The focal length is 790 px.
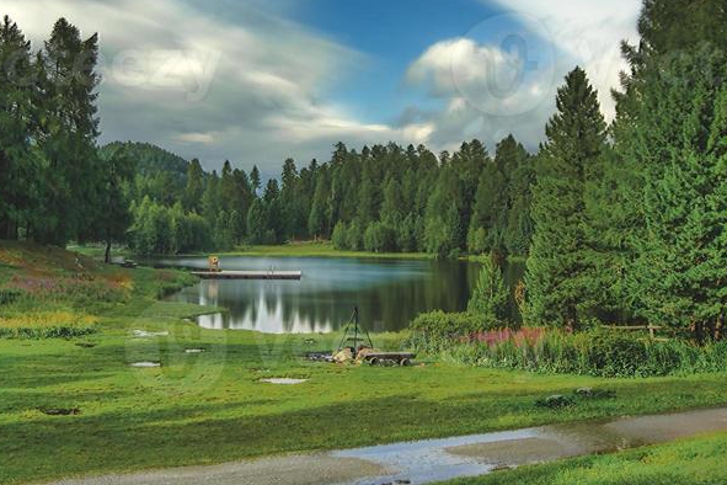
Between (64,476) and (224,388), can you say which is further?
(224,388)

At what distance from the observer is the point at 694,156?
29444mm

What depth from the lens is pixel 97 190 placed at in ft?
215

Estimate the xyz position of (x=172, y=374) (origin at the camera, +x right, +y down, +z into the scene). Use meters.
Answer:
(-5.66, 3.72, 23.56)

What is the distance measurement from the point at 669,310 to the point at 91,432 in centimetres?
2114

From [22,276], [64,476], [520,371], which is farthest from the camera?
[22,276]

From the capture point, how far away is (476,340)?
32860 mm

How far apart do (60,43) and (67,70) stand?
2898 millimetres

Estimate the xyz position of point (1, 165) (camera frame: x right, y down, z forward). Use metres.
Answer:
(-27.60, -5.77, 57.35)

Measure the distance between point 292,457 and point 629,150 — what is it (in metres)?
25.8

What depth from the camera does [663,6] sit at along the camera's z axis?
46.1 metres

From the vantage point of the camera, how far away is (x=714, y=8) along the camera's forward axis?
138 ft

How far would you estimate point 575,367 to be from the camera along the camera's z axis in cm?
2659

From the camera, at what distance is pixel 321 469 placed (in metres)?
14.4

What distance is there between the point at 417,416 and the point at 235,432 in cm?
431

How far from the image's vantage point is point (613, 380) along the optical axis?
24.3 metres

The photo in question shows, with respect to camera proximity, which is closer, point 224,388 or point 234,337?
point 224,388

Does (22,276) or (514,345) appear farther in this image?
(22,276)

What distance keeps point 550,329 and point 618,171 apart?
794 cm

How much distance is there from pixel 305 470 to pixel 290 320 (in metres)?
38.9

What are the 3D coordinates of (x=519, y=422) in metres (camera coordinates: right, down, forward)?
(3.13, 3.62, 18.28)

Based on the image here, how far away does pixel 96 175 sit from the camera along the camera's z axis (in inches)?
2560

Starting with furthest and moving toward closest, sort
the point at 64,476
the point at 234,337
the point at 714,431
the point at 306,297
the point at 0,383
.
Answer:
the point at 306,297 > the point at 234,337 > the point at 0,383 > the point at 714,431 > the point at 64,476
